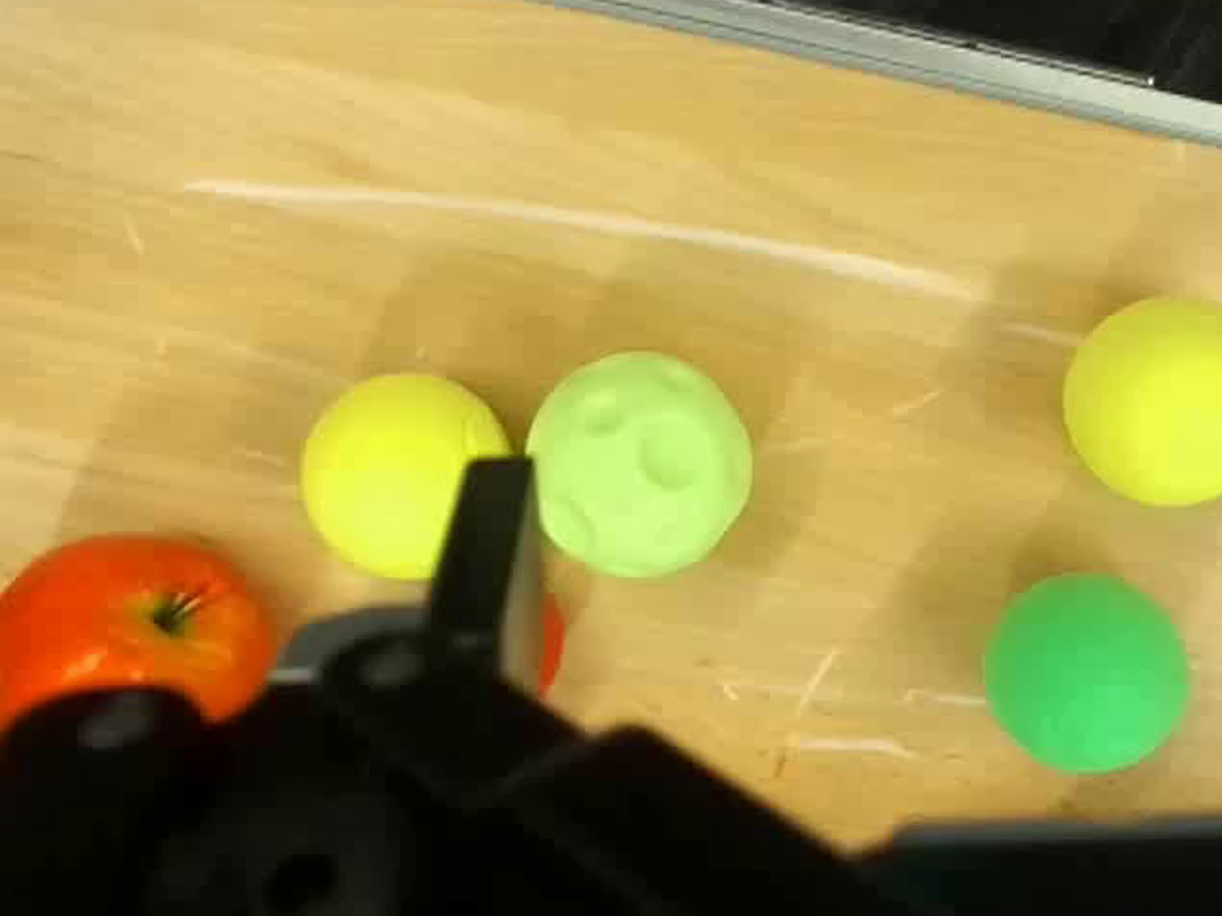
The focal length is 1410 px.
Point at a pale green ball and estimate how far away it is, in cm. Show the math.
Pixel: (641, 462)
Endpoints: (619, 352), (665, 577)
Apparent size = sqrt((665 - 619)**2 + (577 - 352)**2) = 230 px
Real size ~ 6.5 cm
Distance = focal length * real size / apparent size = 1410 * 6.5 / 230 = 39.8 cm
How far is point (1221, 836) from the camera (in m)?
0.092
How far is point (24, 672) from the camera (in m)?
0.410
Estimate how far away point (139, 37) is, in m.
0.422
